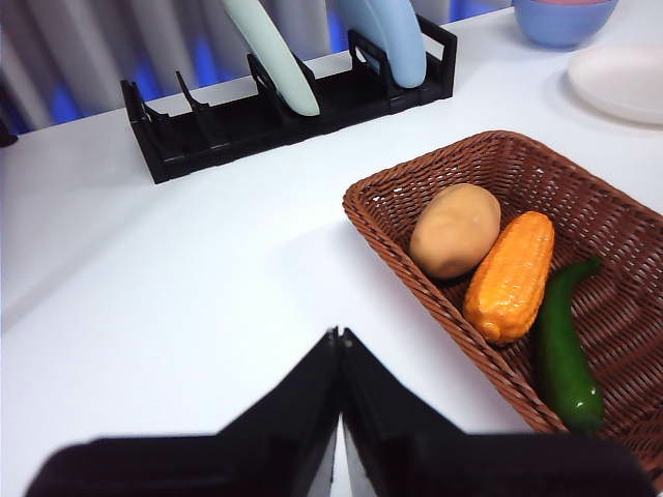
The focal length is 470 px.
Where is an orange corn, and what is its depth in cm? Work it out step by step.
Position in the image: (509, 273)
Edges: (481, 263), (544, 288)
Size in pixels = √((544 - 481)² + (288 - 263)²) = 68 px
Physical size ≈ 4.6 cm
Distance from the camera = focal length · physical size / size in pixels = 470 · 4.6 / 68 = 31.8 cm
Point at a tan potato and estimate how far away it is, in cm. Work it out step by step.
Position in the image: (453, 231)
Edges: (424, 208), (487, 253)
Size in pixels = √((487 - 424)² + (253 - 208)²) = 77 px
Physical size ≈ 5.8 cm
Distance from the camera = focal length · physical size / size in pixels = 470 · 5.8 / 77 = 35.4 cm
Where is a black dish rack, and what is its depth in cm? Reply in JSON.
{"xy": [242, 122], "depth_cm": 59.4}
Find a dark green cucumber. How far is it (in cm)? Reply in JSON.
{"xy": [565, 353], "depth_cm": 30.0}
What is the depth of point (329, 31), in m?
0.76
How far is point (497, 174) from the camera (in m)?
0.46
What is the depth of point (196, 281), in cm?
43.0
